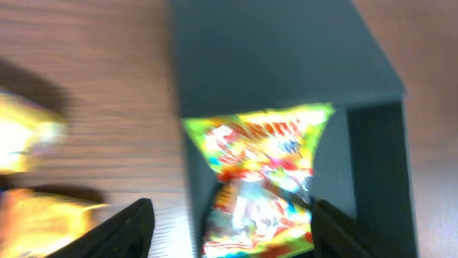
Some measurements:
Should the jaws be shifted right to match up with the yellow packet located at (x=48, y=219)? Reply YES or NO.
NO
Which direction and how far sideways to align the fingertips with the Haribo bag located at (x=260, y=143)? In m, please. Reply in plain English.
Should be 0.030 meters to the right.
how to center the jaws on the lid located at (x=274, y=54)? left or right, up or down, how much
In m, please. Reply in plain English.
Shift 0.039 meters to the right and 0.042 meters up.
After going 0.2 meters forward, am I still short of the lid located at (x=274, y=54)? Reply YES or NO.
NO
To center the gripper's aim on the yellow packet located at (x=48, y=219), which vertical direction in the camera picture? Reply in plain English.
In the picture, down.
How much does the wrist need to advance for the fingertips to be even with the yellow packet located at (x=48, y=219)? In m, please. Reply in plain English.
I'd say 0.072 meters.
Estimate depth: the Haribo bag located at (x=260, y=143). In m, please. Reply in plain English.
I'd estimate 0.232 meters.
